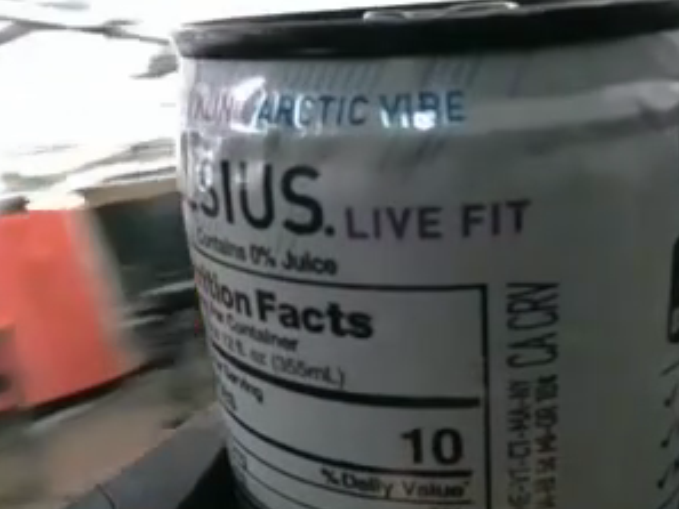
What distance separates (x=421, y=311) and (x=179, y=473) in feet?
0.11

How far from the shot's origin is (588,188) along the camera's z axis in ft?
0.20

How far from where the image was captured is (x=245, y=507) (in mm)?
81

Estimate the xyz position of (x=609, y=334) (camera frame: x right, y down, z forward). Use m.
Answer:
(0.024, 0.007, 0.065)

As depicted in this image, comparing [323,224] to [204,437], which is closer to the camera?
[323,224]

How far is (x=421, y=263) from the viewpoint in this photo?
0.203 ft

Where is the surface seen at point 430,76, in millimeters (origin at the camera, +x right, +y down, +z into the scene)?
(7, -14, 59)

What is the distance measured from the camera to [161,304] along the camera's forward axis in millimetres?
4684

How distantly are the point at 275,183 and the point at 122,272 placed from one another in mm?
4829

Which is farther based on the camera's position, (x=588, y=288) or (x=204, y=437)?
(x=204, y=437)

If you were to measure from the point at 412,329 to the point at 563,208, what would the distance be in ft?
0.05

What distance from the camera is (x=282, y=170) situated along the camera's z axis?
0.208 ft

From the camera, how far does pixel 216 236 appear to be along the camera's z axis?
71mm

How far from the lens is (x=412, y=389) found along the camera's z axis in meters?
0.07

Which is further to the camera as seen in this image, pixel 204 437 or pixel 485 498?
pixel 204 437

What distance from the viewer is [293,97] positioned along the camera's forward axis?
0.06 meters

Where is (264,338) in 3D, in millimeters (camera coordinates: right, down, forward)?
(-7, 8, 70)

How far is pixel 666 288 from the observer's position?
0.07m

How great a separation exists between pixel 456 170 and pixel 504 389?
20 mm

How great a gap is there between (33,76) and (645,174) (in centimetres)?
482.6
